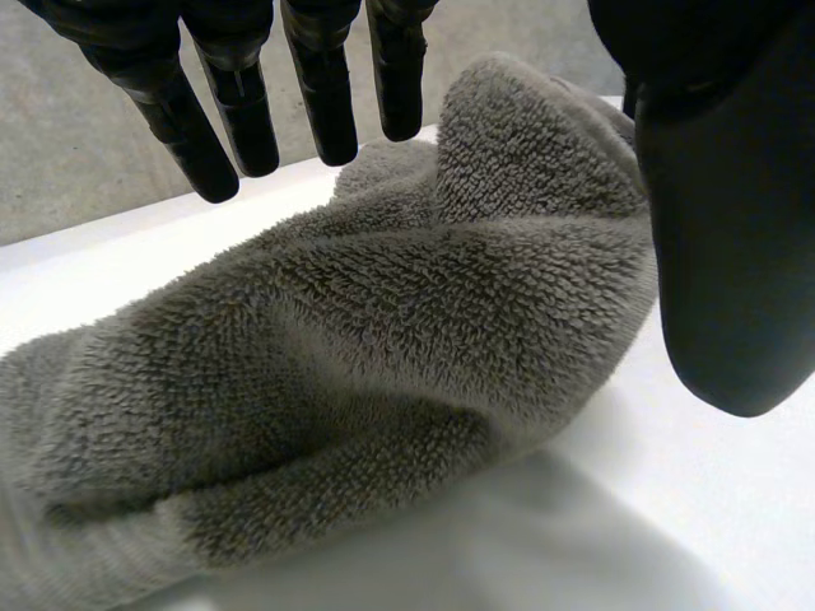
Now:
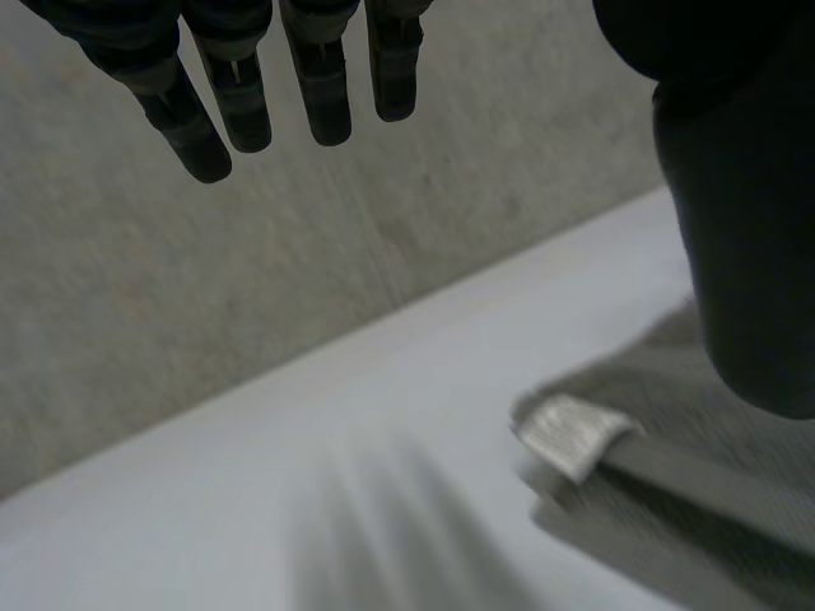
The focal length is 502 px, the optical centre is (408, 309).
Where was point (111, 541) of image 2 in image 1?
out of view
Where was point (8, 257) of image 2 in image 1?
out of view
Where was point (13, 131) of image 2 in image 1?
out of view
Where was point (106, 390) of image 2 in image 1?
out of view
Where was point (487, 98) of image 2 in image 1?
out of view
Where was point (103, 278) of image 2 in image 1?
out of view
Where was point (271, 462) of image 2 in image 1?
out of view
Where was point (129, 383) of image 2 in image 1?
out of view
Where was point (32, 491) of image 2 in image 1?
out of view
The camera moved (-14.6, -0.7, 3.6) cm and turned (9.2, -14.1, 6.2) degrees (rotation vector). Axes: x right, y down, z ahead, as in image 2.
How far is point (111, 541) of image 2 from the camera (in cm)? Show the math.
Same point in image 1: out of view, so can't triangulate
Depth by eye ≈ 39.5 cm
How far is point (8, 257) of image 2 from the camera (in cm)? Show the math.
Same point in image 1: out of view, so can't triangulate
Depth by eye ≈ 54.2 cm
